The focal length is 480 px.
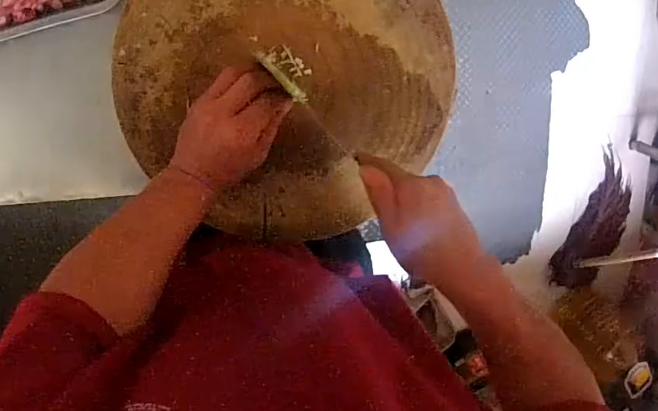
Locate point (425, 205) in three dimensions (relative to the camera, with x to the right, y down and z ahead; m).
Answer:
(0.086, 0.000, 0.417)

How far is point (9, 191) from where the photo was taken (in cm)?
54.1

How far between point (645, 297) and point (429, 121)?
1659 mm

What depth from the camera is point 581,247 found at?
5.546 ft

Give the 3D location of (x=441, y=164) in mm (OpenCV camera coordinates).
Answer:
(351, -122, 1444)

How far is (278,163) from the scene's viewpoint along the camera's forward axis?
50.4 cm

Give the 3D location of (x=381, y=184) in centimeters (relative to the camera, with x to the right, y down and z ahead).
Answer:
(4.6, -1.8, 41.8)

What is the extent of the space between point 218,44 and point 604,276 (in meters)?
1.846

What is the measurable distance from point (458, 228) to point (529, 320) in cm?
10.5

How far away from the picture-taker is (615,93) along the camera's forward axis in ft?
4.847

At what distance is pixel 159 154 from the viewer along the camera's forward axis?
0.479 m

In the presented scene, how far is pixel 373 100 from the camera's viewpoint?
0.497 metres

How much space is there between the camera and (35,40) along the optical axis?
0.486 m

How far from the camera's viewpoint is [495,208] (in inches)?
60.63

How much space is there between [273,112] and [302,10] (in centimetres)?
11.4

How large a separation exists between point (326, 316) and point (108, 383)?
197mm

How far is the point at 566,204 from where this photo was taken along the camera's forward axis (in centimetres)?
161.7
